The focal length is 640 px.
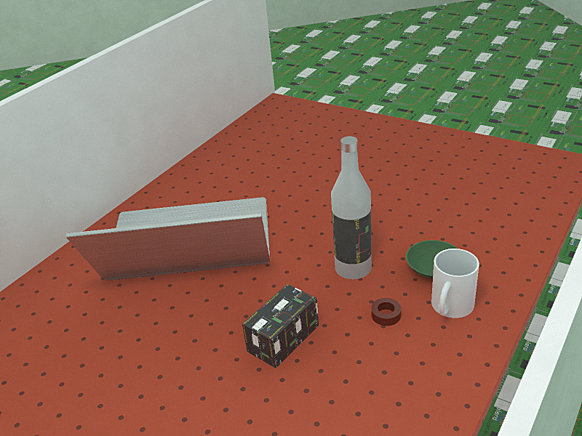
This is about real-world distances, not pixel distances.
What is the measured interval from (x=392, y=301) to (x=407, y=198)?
1.246ft

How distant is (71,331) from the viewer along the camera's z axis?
125.5 cm

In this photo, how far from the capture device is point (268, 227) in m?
1.48

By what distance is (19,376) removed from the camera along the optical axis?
3.843ft

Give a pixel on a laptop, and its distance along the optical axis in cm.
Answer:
(179, 240), 122.7 cm

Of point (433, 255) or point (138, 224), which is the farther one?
point (138, 224)

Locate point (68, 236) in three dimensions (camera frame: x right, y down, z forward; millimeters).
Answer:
(-404, 34, 1169)

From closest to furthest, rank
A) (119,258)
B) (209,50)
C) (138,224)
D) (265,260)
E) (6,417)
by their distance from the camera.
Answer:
(6,417) → (119,258) → (265,260) → (138,224) → (209,50)

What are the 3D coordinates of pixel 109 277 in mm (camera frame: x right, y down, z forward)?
(-384, 127, 1364)

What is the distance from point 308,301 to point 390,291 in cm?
19.8

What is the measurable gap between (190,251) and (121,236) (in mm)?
148

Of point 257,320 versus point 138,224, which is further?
point 138,224

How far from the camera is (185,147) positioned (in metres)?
1.77

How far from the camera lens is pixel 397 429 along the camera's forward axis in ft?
3.34

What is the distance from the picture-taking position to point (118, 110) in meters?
1.52

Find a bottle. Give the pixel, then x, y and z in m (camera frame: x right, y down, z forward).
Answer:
(351, 216), at (0.115, -0.003, 1.219)

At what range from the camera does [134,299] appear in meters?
1.32

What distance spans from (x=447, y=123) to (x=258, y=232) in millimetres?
2369

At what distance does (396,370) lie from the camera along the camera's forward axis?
111.3cm
